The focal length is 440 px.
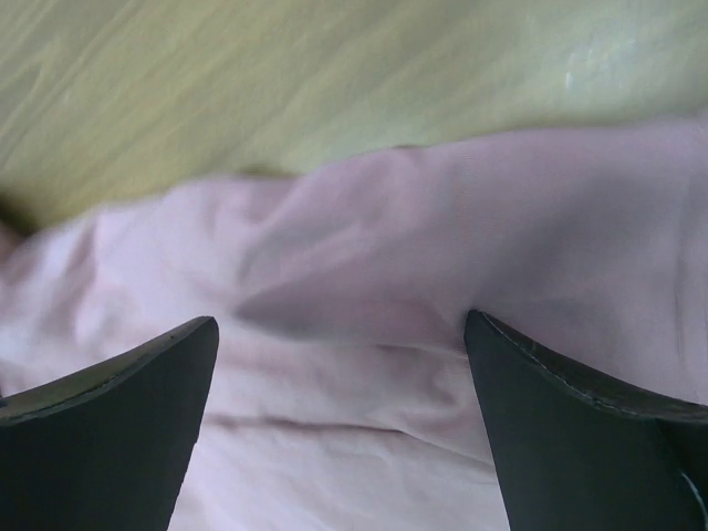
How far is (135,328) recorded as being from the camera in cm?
22.1

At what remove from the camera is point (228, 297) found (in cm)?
18.4

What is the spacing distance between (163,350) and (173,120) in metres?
0.108

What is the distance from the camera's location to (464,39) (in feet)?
0.411

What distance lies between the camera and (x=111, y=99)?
7.34 inches

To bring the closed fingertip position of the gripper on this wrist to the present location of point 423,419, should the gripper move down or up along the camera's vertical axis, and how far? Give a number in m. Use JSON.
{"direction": "down", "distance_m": 0.036}

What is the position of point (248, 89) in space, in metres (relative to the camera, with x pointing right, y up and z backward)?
(-0.039, 0.065, -0.158)

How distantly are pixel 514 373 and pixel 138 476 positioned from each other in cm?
9.0

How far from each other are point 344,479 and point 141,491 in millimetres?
101

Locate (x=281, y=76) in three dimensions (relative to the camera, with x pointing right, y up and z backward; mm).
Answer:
(-26, 67, -152)

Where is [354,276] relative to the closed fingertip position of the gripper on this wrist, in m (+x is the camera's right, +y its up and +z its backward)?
(0.005, 0.017, -0.008)

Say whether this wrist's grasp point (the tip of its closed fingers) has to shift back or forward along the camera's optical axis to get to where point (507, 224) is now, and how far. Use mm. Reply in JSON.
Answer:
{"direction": "back", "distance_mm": 19}

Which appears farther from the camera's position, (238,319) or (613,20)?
(238,319)

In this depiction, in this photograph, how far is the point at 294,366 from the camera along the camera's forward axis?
0.173 m

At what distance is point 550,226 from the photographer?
0.414 ft

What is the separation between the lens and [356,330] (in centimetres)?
16.1

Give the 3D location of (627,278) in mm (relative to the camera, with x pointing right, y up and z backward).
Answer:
(77, -3, -123)

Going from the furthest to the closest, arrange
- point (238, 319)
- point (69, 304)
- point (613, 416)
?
point (69, 304), point (238, 319), point (613, 416)

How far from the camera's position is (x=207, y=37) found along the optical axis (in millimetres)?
159

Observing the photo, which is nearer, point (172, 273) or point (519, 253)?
point (519, 253)

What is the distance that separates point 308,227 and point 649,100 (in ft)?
0.359

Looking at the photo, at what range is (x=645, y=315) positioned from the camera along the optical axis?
0.407ft

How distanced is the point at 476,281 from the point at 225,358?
0.375ft

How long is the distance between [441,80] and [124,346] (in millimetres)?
205

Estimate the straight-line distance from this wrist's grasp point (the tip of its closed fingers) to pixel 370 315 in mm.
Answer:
14

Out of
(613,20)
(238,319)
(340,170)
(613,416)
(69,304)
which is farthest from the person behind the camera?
(69,304)
